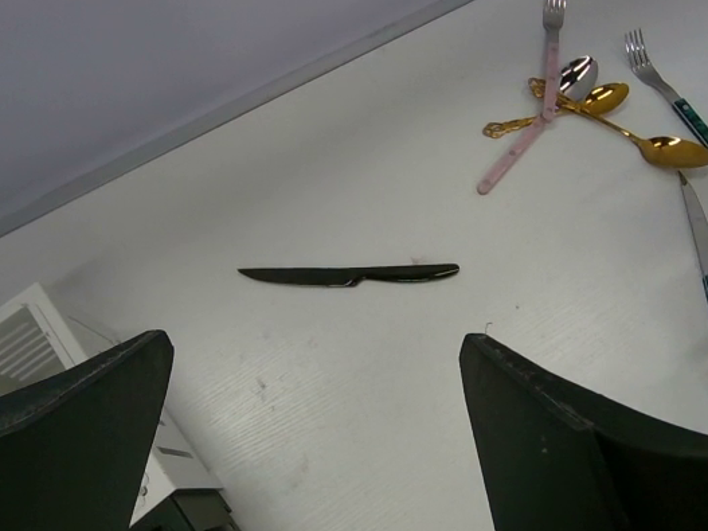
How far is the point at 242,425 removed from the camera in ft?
1.516

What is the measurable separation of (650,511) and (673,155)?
589 mm

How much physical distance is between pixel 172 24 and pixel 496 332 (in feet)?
1.389

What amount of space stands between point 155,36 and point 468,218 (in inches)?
13.90

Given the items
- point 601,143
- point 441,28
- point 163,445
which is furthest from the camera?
point 441,28

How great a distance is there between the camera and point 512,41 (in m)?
0.639

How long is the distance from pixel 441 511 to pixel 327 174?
1.136 feet

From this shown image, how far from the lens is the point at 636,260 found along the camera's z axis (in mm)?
527

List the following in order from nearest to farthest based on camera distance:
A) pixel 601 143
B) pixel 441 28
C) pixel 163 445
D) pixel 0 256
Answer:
pixel 163 445 < pixel 0 256 < pixel 601 143 < pixel 441 28

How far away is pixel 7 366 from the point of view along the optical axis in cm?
39.5

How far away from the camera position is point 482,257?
1.730 ft

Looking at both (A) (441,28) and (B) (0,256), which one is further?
(A) (441,28)

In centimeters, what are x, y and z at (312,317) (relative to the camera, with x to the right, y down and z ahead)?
(-4.0, 5.0, 50.2)

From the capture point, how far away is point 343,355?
0.488 m

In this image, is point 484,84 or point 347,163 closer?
point 347,163

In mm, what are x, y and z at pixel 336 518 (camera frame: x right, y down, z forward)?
(-15, 212, 432)

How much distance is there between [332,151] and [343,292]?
164mm

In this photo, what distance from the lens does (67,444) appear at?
9.0cm

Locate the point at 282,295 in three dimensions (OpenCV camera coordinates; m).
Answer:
(-0.070, 0.029, 0.511)

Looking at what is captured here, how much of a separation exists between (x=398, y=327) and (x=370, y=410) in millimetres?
83

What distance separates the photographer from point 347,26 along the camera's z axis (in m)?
0.625

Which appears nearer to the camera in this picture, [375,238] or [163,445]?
[163,445]

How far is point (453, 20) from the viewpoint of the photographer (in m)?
0.652
